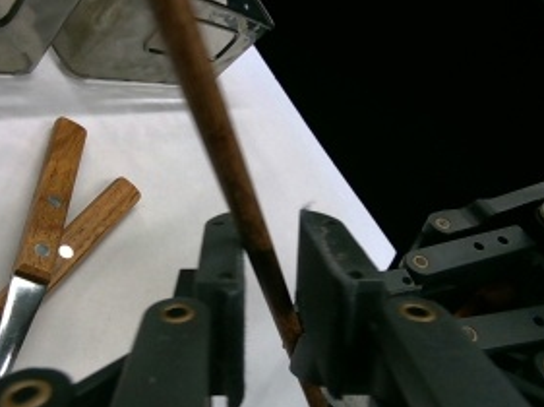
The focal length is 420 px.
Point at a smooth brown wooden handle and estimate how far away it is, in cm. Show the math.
Location: (43, 231)
Opposite edges: (33, 195), (68, 204)
Size in pixels = sqrt((68 - 33)**2 + (204 - 195)**2) = 36 px
Actual size ~ 1.4 cm
Depth = focal length * actual size / size in pixels = 420 * 1.4 / 36 = 16.3 cm
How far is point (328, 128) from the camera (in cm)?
109.8
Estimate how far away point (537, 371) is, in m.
0.110
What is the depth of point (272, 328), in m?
0.265
